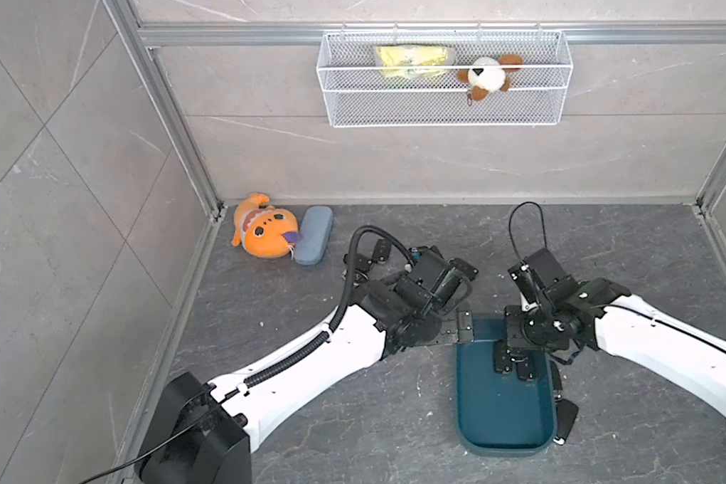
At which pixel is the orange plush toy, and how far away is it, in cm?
(263, 229), 107.0 cm
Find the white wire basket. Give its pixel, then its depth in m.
(479, 77), 0.873 m
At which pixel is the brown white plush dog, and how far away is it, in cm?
(484, 76), 87.2 cm
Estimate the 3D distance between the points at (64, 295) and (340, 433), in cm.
48.1
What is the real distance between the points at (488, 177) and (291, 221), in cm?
46.1
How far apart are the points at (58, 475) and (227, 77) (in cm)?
73.9
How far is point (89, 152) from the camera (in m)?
0.84
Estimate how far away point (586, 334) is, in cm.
63.1
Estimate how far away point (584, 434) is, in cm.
88.2
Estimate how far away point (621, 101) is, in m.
1.06
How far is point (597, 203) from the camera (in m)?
1.24
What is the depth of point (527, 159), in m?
1.18
